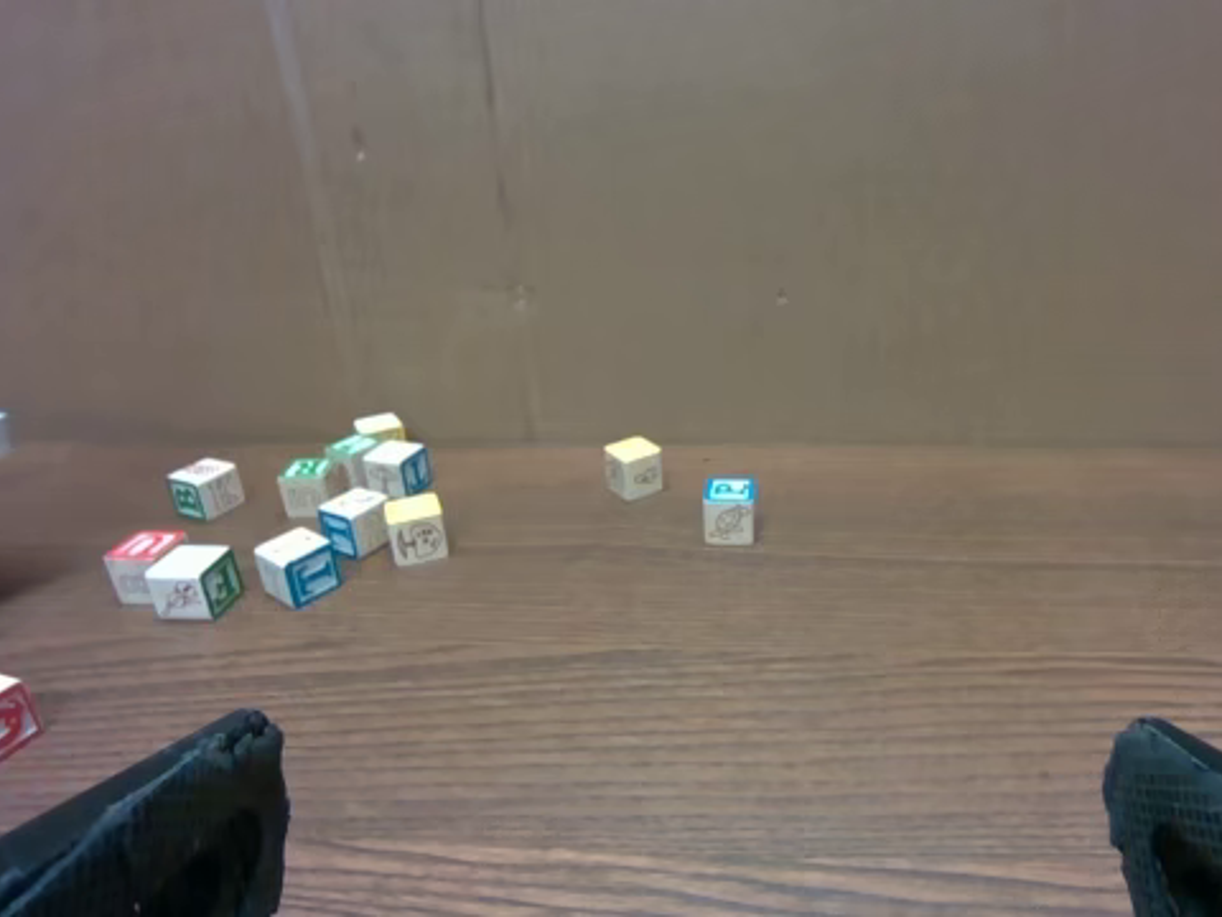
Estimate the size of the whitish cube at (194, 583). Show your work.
Real size ≈ 4.0 cm
Edge pixels: (194, 546), (194, 620)
Size in the image = 620 - 546 = 74 px
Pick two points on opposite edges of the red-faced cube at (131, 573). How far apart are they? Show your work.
Real size ≈ 4.0 cm
Edge pixels: (119, 597), (155, 529)
Size in the image = √((155 - 119)² + (597 - 529)²) = 77 px
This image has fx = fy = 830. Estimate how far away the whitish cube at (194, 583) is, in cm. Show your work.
Distance from the camera = focal length · real size / size in the image = 830 · 4.0 / 74 = 44.9 cm
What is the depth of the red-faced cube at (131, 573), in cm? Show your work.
Distance from the camera = focal length · real size / size in the image = 830 · 4.0 / 77 = 43.1 cm
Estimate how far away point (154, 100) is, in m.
0.57
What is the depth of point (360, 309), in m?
0.62
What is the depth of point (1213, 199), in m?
0.54
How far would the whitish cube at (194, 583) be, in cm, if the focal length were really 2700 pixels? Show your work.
Distance from the camera = focal length · real size / size in the image = 2700 · 4.0 / 74 = 145.9 cm
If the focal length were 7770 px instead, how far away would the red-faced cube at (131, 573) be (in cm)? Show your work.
Distance from the camera = focal length · real size / size in the image = 7770 · 4.0 / 77 = 403.6 cm
